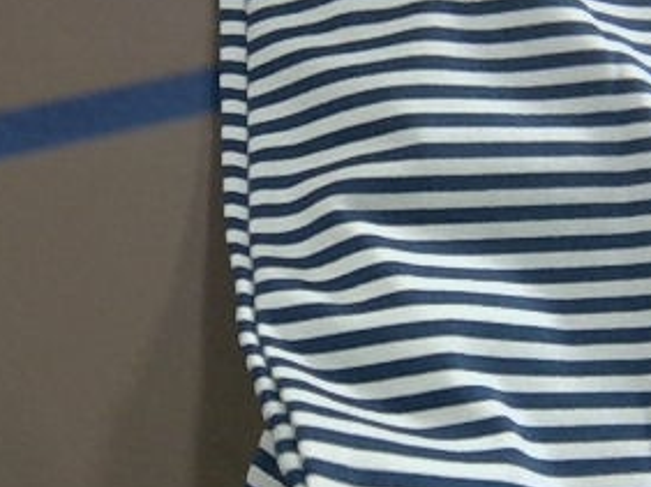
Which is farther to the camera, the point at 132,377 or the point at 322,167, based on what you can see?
the point at 322,167

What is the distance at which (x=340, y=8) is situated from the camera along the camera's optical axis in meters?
0.23

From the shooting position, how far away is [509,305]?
22.0cm

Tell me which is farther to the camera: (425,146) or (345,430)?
(425,146)

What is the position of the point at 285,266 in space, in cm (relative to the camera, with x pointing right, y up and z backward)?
(-0.8, -0.5, -21.2)

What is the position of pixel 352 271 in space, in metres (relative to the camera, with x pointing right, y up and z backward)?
(0.005, -0.005, -0.212)

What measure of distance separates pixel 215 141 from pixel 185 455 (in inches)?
2.50

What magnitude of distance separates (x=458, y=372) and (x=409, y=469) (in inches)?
0.88

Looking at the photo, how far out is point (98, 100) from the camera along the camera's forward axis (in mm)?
215

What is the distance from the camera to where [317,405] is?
0.655 feet

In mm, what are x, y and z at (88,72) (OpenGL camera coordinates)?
(-48, 35, -217)

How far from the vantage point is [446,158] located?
222 mm

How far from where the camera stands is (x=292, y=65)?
22.8 centimetres

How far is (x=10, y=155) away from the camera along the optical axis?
20.8 centimetres

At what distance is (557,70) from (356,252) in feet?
0.20

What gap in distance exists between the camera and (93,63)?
0.22m

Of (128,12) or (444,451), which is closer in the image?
(444,451)

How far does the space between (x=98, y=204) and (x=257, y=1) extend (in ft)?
0.19

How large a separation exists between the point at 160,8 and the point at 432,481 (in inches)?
4.35

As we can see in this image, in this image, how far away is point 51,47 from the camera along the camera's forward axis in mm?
217

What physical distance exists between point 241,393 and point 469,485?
1.78 inches
